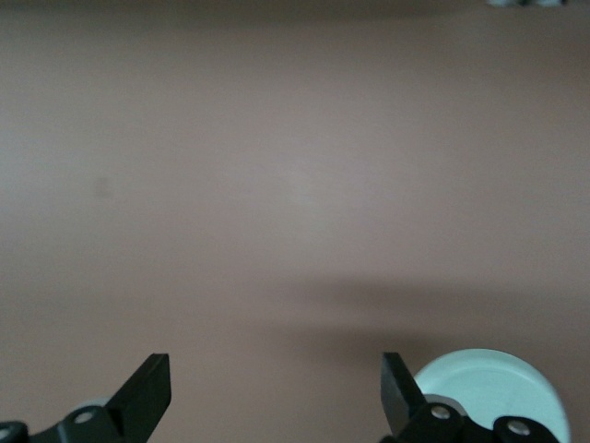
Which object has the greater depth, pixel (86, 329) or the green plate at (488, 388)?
Pixel (86, 329).
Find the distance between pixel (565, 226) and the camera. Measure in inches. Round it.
Approximately 16 in.
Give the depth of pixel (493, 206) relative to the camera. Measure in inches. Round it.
Approximately 16 in.
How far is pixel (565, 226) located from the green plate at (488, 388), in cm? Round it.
Approximately 20 cm.
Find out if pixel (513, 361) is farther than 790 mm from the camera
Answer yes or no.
No.
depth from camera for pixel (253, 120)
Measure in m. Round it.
Approximately 0.45 m.
